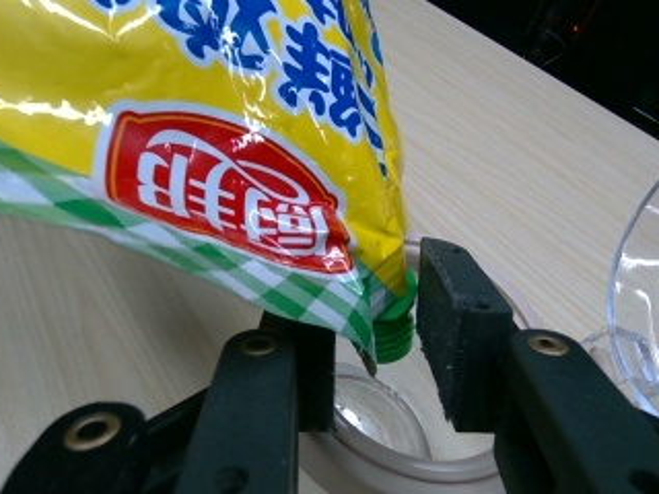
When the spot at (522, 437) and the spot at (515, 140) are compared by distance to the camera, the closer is the spot at (522, 437).
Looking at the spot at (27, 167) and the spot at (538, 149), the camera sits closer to the spot at (27, 167).
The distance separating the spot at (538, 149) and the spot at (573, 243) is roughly 12 cm.
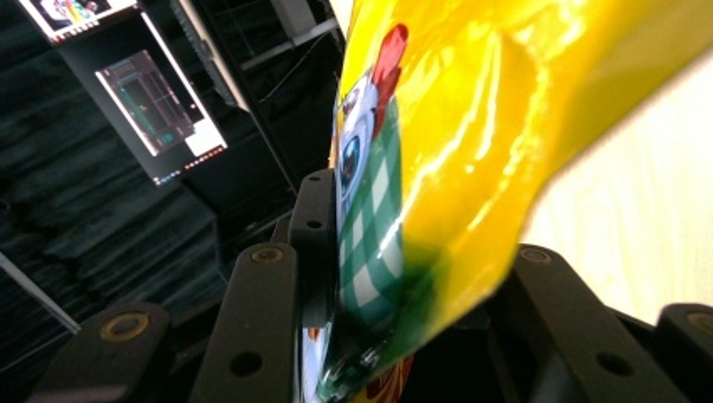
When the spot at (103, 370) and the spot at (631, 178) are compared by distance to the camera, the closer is the spot at (103, 370).
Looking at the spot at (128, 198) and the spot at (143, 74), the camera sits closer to the spot at (143, 74).
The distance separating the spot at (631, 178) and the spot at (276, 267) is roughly 27 cm.
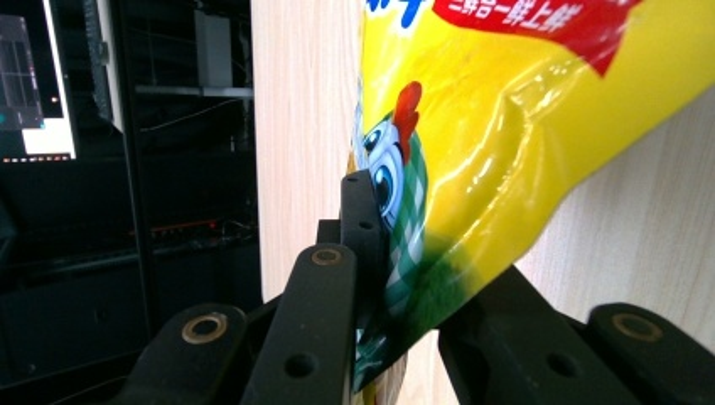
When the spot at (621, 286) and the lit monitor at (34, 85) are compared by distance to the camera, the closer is the spot at (621, 286).
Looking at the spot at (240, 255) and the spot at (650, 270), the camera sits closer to the spot at (650, 270).
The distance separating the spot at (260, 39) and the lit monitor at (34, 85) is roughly 128 cm.
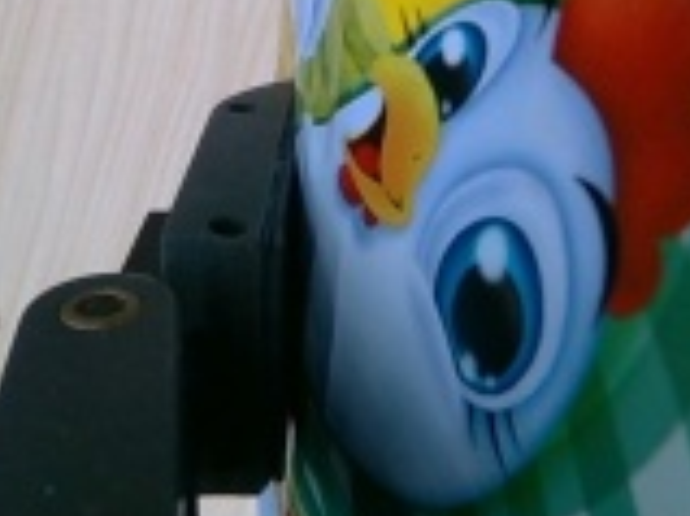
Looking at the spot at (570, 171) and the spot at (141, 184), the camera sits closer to the spot at (570, 171).
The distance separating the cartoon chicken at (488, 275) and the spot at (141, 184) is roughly 25 cm.
